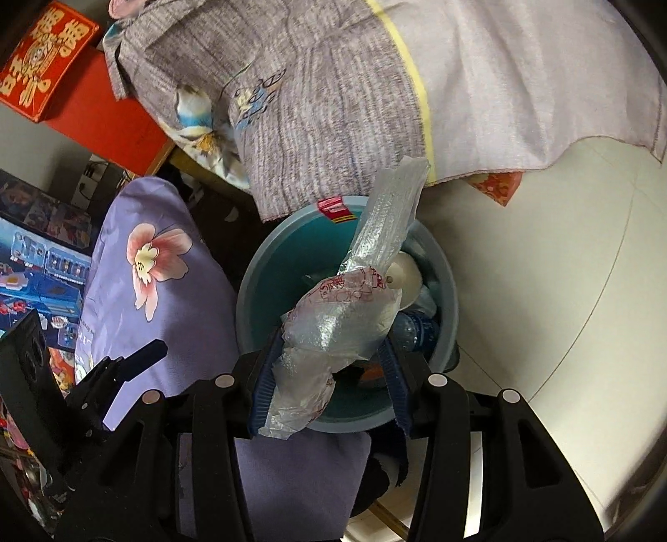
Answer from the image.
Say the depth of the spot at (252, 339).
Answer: 27.4 centimetres
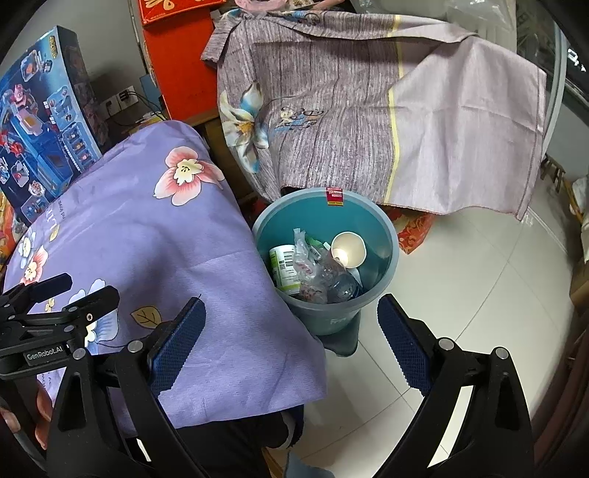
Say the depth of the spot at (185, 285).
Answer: 23.5 centimetres
